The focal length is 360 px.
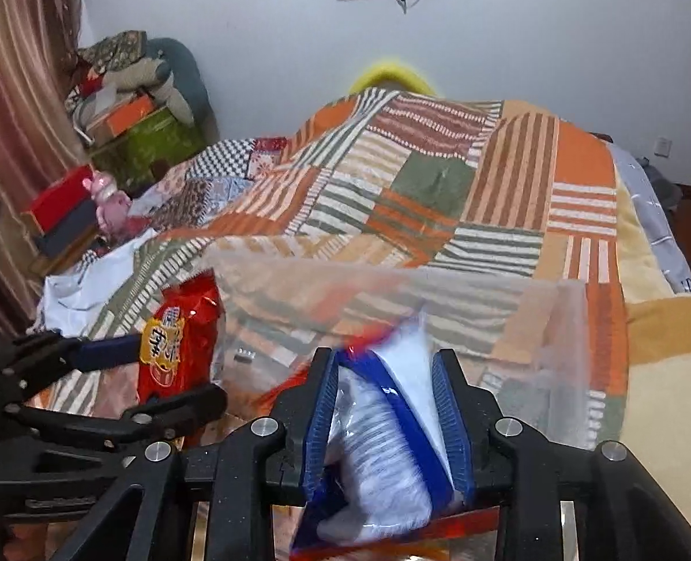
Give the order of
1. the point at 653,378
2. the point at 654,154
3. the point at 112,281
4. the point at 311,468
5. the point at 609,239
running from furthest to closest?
the point at 654,154, the point at 112,281, the point at 609,239, the point at 653,378, the point at 311,468

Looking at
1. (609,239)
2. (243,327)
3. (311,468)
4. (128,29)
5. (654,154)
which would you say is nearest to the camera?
(311,468)

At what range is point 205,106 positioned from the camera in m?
1.485

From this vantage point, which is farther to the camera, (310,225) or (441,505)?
(310,225)

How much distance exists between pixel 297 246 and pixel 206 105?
1.483m

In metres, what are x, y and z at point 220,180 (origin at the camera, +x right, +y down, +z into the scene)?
(-0.369, -0.287, 0.972)

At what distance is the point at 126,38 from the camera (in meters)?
1.297

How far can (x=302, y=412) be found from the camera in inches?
3.45

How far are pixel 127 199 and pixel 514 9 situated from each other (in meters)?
1.527

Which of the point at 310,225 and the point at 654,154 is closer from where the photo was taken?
the point at 310,225

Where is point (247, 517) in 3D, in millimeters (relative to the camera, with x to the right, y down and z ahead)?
(-19, 44, 54)

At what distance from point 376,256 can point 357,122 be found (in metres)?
0.280

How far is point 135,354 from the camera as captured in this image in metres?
0.193

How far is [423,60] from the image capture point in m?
1.207

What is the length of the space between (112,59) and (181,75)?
485 mm

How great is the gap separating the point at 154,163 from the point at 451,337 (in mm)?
1317

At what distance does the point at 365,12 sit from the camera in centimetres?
111.7

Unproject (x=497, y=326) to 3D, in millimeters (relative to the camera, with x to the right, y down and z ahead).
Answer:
(92, 29, 203)

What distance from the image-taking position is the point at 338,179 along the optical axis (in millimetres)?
505

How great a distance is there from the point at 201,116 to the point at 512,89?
4.636 ft

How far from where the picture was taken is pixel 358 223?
48.4cm

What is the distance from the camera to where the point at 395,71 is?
125.0 cm

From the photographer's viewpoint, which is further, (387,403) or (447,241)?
(447,241)
